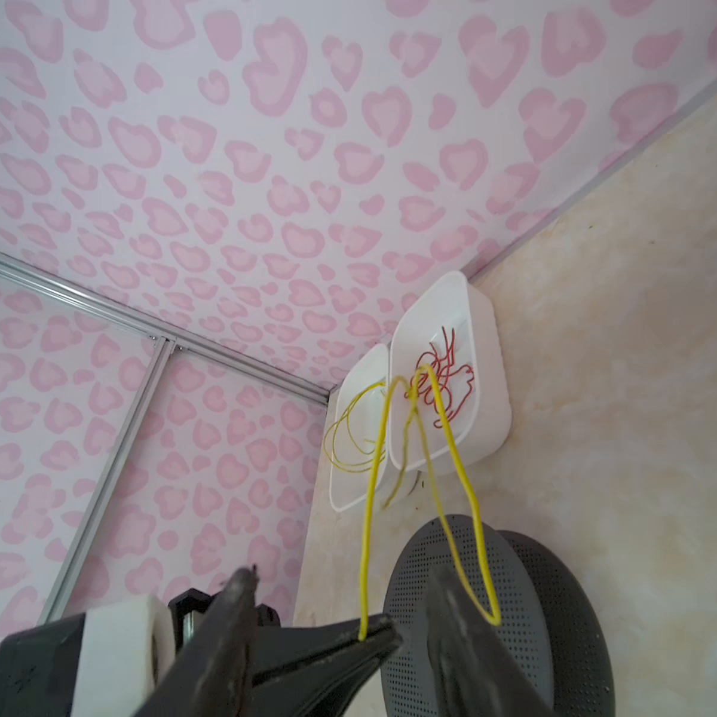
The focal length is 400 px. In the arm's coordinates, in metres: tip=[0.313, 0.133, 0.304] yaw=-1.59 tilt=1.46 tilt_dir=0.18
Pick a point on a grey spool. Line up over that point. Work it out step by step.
Grey spool: pixel (407, 678)
Where the gripper would land: right of the image
Error right in the image: about -0.268 m
Error up in the image: about 0.066 m
Image right, in the arm's axes = (cos(yaw), sin(yaw)) = (cos(-1.59), sin(-1.59)) = (-0.019, -1.000)
Image up, in the arm's axes = (-sin(yaw), cos(yaw)) = (1.000, -0.019)
Move = error right * image right + error up * image up = -0.268 * (-0.019, -1.000) + 0.066 * (1.000, -0.019) = (0.071, 0.267) m
Target = tip + move = (0.313, 0.133) + (0.071, 0.267) = (0.384, 0.400) m
Length of the move = sqrt(0.071^2 + 0.267^2) = 0.276 m
Lined up before the move (within 0.02 m)? 0.276 >= 0.02, so no
